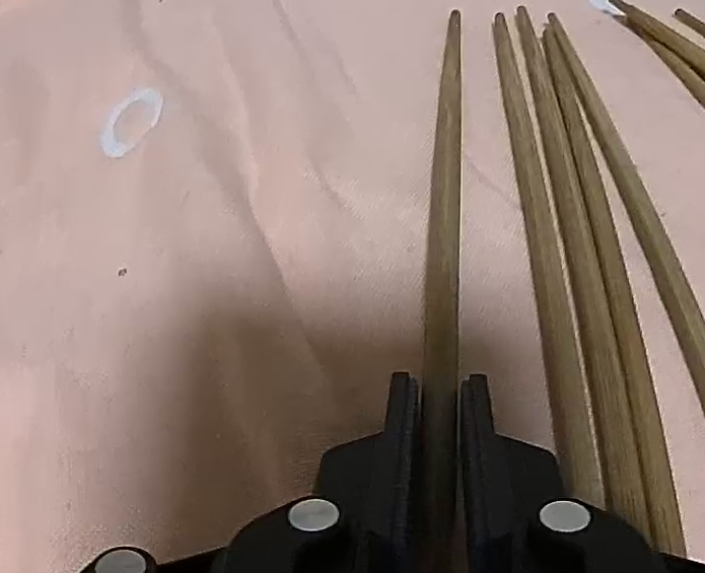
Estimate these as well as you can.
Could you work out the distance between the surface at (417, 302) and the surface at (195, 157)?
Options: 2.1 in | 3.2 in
3.2 in
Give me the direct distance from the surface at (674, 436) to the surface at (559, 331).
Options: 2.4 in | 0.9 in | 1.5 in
1.5 in
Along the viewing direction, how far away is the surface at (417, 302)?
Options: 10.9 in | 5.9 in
5.9 in
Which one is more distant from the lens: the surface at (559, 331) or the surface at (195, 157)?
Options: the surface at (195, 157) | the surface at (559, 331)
the surface at (195, 157)
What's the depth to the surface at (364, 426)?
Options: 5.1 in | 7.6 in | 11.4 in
5.1 in
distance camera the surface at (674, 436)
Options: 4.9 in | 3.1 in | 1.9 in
4.9 in
